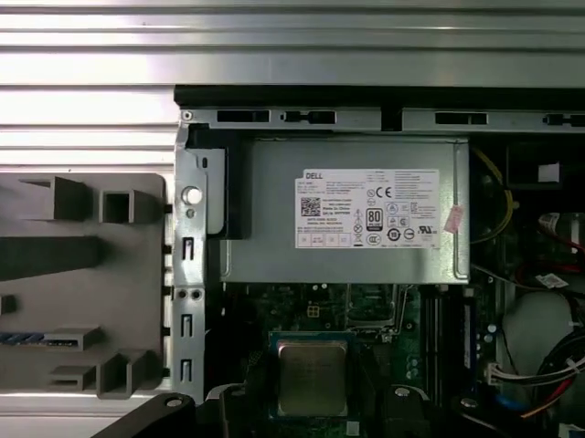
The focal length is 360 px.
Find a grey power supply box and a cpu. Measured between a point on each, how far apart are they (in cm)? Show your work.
Grey power supply box: at (347, 210), depth ≈ 19.3 cm
Cpu: at (311, 376), depth ≈ 14.9 cm
Offset across the image ≈ 7.4 cm
Depth offset = 19.3 − 14.9 = 4.4 cm
Total distance = √(offset across the image² + depth offset²) = √(7.4² + 4.4²) = 8.6 cm
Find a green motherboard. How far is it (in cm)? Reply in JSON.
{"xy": [311, 313], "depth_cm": 32.5}
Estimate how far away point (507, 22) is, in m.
0.354
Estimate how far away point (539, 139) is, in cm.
19.2
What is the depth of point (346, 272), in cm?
19.3
